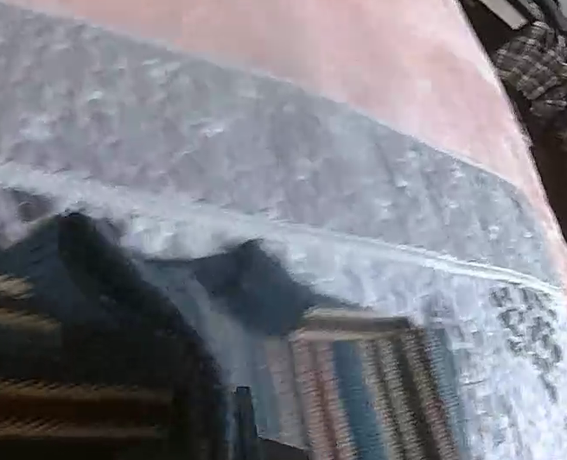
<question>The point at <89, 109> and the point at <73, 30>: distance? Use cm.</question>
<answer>About 7.3 centimetres</answer>
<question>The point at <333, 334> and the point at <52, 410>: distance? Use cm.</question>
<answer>About 19.6 centimetres</answer>
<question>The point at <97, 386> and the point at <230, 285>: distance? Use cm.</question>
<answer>About 11.2 centimetres</answer>
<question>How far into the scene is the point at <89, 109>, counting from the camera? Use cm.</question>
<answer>About 32.4 centimetres</answer>
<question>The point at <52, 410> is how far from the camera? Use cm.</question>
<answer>About 22.3 centimetres</answer>
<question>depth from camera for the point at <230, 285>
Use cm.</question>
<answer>About 32.7 centimetres</answer>
